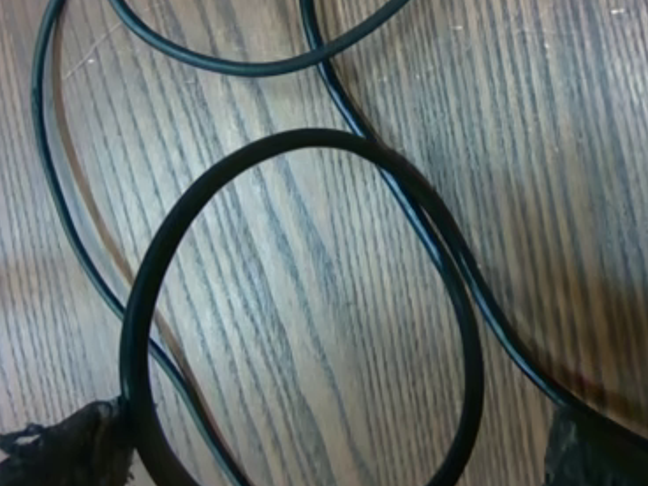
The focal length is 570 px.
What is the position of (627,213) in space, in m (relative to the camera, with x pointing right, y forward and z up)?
(0.083, 0.153, 0.008)

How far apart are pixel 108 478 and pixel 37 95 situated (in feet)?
0.610

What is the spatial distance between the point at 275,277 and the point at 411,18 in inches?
3.70

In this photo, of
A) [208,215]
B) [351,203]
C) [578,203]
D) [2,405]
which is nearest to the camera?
[578,203]

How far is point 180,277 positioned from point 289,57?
3.44 inches

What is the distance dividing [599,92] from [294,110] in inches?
3.62

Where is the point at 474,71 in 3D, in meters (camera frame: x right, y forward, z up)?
(0.044, 0.165, 0.050)

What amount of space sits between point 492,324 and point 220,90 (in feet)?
0.388

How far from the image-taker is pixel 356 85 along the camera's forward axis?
17.9cm

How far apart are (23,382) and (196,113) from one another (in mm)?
139

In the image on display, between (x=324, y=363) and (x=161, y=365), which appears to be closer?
(x=324, y=363)

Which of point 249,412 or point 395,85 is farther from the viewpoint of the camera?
point 249,412

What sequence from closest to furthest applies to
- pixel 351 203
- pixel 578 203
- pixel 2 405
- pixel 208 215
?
pixel 578 203
pixel 351 203
pixel 208 215
pixel 2 405

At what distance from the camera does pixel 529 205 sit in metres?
0.162

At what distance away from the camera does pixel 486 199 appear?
0.167m

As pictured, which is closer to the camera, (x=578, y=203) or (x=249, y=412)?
(x=578, y=203)

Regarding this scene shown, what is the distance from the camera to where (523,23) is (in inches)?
6.23

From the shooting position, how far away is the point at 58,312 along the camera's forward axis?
0.234 meters

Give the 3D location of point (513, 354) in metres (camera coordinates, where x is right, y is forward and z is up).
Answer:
(0.054, 0.162, -0.032)

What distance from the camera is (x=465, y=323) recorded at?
171 millimetres

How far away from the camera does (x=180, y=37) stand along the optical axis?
201 mm

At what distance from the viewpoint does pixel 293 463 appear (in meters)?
0.200

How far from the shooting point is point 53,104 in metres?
0.225
